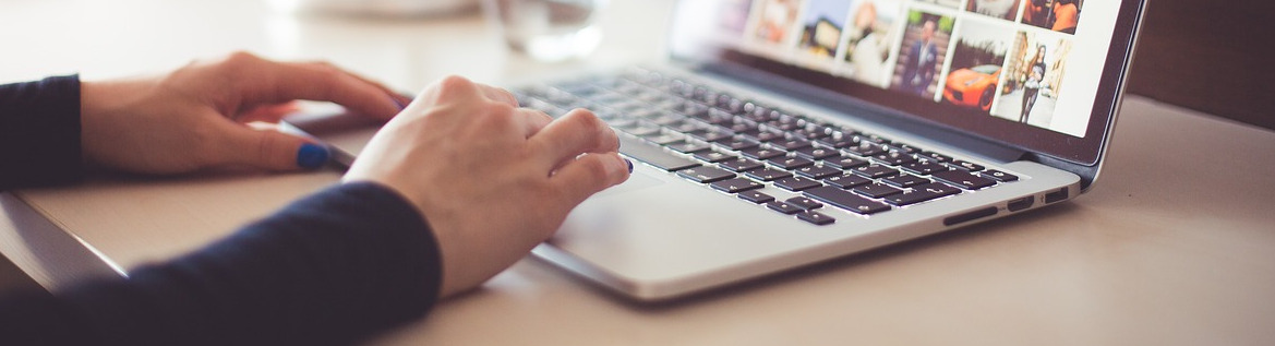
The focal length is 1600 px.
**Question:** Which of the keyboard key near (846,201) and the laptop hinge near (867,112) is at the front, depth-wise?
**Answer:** The keyboard key.

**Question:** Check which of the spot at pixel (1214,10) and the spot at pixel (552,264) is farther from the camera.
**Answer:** The spot at pixel (1214,10).

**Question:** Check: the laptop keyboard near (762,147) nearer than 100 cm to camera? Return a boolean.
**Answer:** True

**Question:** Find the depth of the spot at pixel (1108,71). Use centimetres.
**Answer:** 68.5 cm.

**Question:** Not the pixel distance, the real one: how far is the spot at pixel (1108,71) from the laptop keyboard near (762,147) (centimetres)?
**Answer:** 15.7 cm.

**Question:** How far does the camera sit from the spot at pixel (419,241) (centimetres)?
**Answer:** 57.1 cm.

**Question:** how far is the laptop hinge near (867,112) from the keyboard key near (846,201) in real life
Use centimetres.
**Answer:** 15.0 cm.

